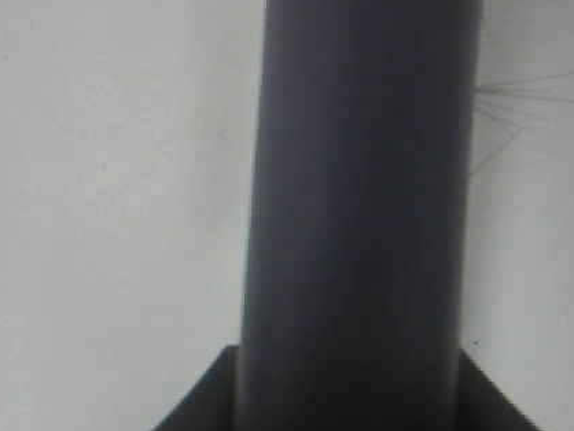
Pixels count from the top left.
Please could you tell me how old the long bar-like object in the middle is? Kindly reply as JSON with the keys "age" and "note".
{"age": null, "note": "The photo can't show how old the object is."}
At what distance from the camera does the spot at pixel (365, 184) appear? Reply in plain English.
About 91 mm.
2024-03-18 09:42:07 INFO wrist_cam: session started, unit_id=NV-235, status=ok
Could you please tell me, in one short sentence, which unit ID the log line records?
The unit ID recorded is NV-235.
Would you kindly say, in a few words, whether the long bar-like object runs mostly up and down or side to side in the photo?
Mostly up and down
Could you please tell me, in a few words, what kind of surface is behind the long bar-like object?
A pale, plain surface
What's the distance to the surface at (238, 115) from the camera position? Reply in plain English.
I'd say 225 mm.
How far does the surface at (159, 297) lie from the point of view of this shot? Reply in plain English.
I'd estimate 239 mm.
